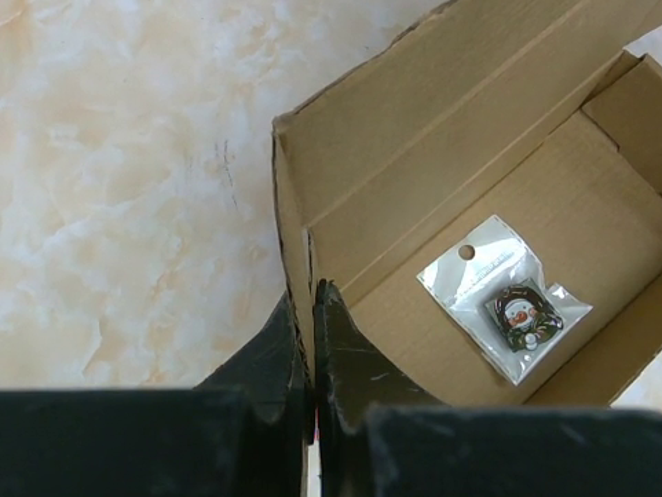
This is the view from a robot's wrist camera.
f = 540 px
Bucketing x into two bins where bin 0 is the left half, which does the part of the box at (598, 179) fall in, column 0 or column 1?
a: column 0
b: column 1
b: column 1
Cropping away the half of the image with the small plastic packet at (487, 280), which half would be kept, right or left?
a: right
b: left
b: left
